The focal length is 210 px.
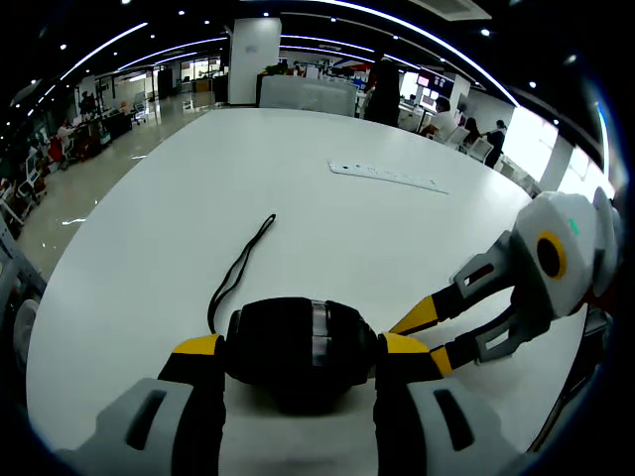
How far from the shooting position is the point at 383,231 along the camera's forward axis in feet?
0.91

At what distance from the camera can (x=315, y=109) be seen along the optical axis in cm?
82.5

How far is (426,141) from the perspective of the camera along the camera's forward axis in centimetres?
81.2

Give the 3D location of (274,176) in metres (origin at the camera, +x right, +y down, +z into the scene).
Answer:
(-0.058, -0.111, 0.339)

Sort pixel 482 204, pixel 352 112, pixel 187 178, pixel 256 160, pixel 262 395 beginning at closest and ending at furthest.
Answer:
pixel 262 395
pixel 187 178
pixel 256 160
pixel 482 204
pixel 352 112

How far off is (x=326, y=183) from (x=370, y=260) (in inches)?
6.44

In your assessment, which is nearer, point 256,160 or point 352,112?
point 256,160

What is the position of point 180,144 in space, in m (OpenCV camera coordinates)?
(-0.328, -0.249, 0.419)

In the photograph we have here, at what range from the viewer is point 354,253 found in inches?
9.47

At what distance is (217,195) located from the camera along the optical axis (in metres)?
0.28

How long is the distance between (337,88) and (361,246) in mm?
895

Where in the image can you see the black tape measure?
(296, 328)

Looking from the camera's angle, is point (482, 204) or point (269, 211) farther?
point (482, 204)

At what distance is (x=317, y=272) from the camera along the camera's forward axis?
215 mm

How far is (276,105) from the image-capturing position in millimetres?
807

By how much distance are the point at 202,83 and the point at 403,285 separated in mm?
5790

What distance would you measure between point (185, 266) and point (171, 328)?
0.07m

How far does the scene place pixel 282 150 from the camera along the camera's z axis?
422 mm
